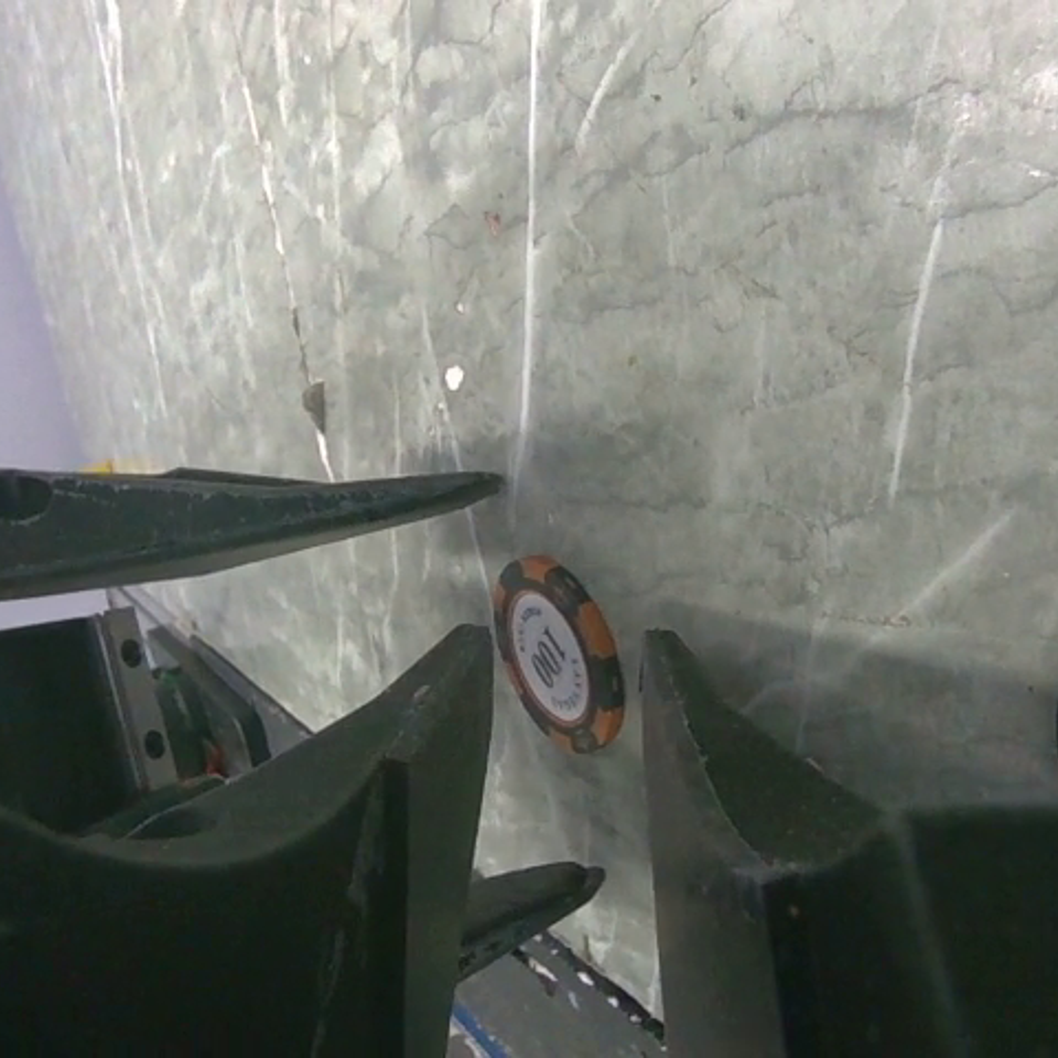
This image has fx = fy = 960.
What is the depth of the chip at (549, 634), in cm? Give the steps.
Physical size: about 4.0 cm
Edges: (513, 562), (605, 745)
Apparent size = sqrt((605 - 513)^2 + (745 - 562)^2) = 205 px
Depth = focal length * physical size / apparent size = 960 * 4.0 / 205 = 18.7 cm
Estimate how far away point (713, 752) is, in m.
0.092
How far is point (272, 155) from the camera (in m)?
0.240
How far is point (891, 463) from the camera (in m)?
0.112
